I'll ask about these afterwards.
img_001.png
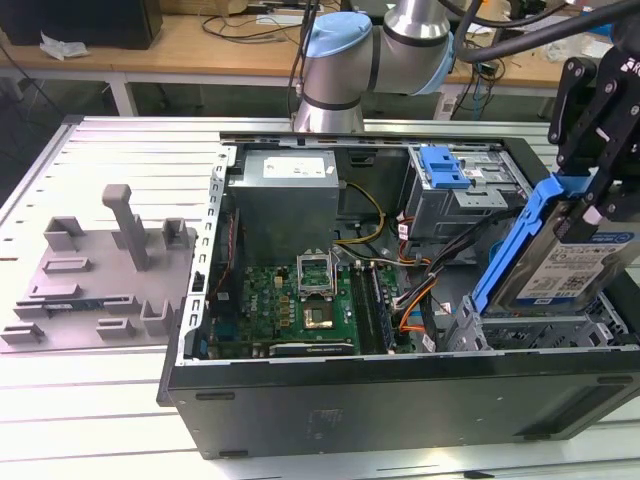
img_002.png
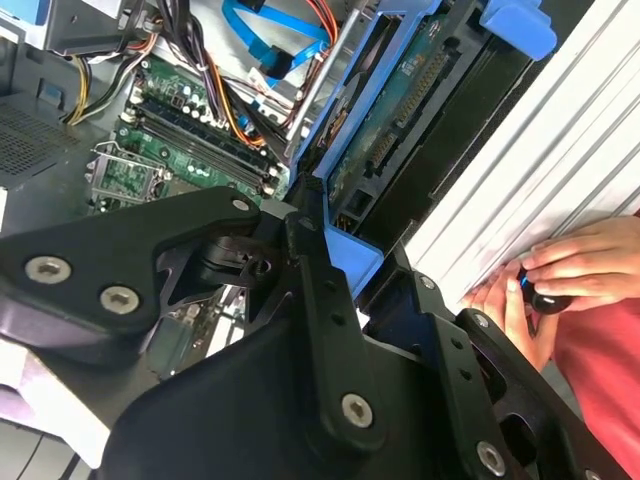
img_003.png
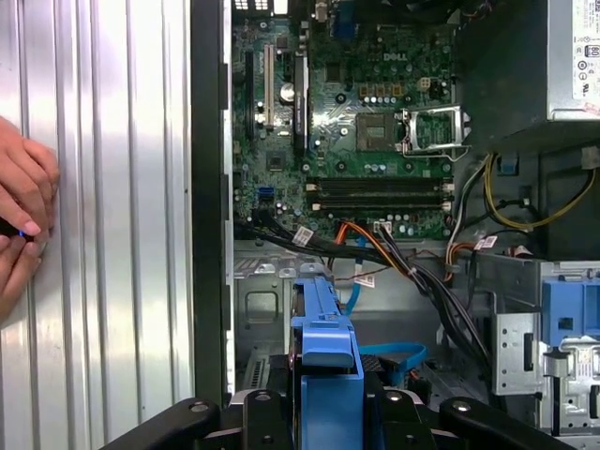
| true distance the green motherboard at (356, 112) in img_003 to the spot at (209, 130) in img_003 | 8.3 inches |
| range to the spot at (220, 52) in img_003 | 9.9 inches |
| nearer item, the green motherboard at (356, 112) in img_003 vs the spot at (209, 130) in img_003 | the spot at (209, 130) in img_003 |
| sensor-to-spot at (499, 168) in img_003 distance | 16.7 inches |
